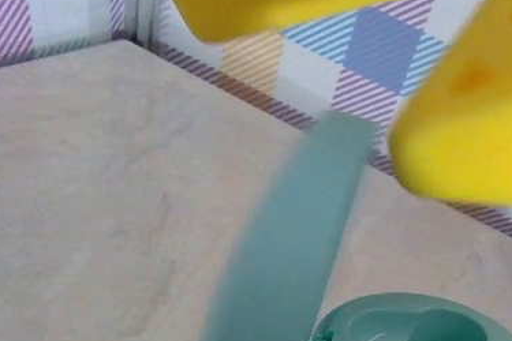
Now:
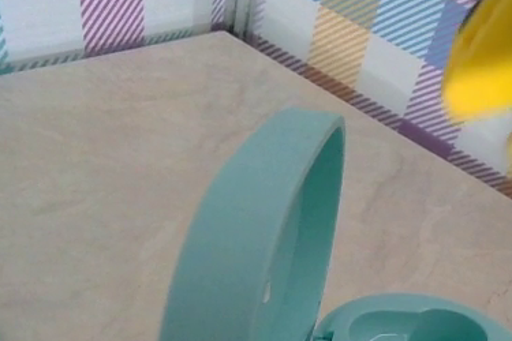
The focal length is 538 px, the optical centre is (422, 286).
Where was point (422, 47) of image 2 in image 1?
[339, 52]
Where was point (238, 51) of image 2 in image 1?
[143, 61]
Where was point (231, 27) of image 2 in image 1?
[134, 36]
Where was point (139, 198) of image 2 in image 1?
[41, 230]
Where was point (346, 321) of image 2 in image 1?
moved
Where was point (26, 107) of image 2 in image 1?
out of view
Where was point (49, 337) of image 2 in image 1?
out of view
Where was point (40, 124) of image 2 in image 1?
out of view
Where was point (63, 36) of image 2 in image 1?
out of view
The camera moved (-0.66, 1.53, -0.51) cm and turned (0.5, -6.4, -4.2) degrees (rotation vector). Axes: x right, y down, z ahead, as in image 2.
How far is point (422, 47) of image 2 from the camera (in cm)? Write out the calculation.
In image 1: (339, 52)
Lens distortion: small
Without the rotation = (339, 52) rotated by (-0.5, 6.4, 4.2) degrees = (417, 56)
Parallax in y = 56 - 47 = 9 px, too small to triangulate
Estimated depth ~ 73.9 cm
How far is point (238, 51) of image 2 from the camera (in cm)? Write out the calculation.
In image 1: (143, 61)
Lens distortion: small
Without the rotation = (143, 61) rotated by (-0.5, 6.4, 4.2) degrees = (232, 60)
Parallax in y = 60 - 51 = 9 px, too small to triangulate
Estimated depth ~ 73.9 cm
